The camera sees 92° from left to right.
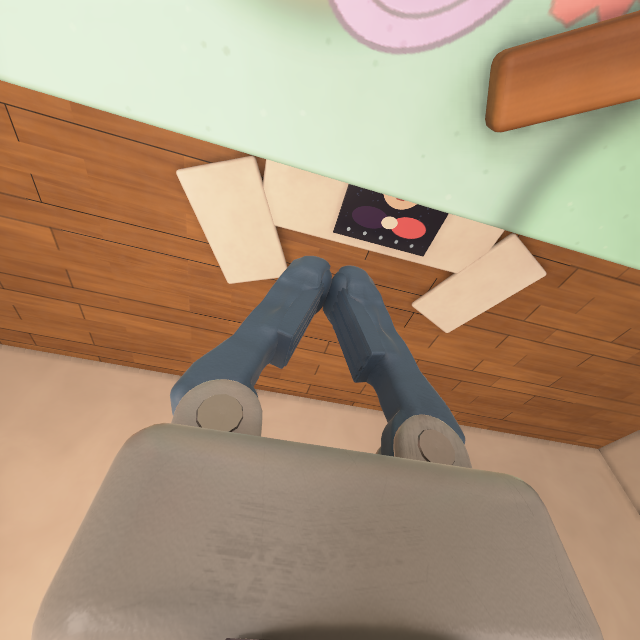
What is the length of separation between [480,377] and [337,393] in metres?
0.820

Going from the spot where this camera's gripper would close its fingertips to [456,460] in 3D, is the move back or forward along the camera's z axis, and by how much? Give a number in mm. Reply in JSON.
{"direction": "back", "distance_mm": 51}

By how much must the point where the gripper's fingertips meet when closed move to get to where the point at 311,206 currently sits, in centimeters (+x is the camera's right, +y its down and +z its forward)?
(-3.2, -37.4, 92.2)

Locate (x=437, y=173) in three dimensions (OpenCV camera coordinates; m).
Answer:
(0.109, -0.135, 0.281)

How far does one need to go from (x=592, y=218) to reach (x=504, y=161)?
12.0 centimetres

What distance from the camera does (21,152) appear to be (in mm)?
972

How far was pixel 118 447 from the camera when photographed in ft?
4.765

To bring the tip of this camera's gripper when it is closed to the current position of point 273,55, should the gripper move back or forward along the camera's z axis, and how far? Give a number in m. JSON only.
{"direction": "forward", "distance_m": 0.106}

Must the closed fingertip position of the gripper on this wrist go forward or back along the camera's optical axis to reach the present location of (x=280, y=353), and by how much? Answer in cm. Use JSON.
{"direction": "back", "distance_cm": 3.1}

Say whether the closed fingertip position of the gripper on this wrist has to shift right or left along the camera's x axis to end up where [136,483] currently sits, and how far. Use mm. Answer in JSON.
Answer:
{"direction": "left", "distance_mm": 27}

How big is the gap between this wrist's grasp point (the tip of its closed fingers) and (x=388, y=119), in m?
0.208

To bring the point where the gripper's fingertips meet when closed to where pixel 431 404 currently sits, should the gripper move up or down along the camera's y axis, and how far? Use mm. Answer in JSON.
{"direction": "down", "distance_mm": 38}

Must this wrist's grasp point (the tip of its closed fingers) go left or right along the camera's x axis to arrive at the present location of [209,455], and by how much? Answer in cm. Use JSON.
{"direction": "left", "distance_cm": 1.9}

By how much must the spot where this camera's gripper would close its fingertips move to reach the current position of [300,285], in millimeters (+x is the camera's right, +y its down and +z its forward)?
(-10, 4, -20)

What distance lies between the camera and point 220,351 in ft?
0.252

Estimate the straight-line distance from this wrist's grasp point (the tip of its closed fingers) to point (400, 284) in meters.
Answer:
1.216

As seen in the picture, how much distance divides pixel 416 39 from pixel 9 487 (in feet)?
6.277

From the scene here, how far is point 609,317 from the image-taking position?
1371mm

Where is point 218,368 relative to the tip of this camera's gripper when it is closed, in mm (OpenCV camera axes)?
(-27, 27, -49)

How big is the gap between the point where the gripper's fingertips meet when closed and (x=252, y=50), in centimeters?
21.9
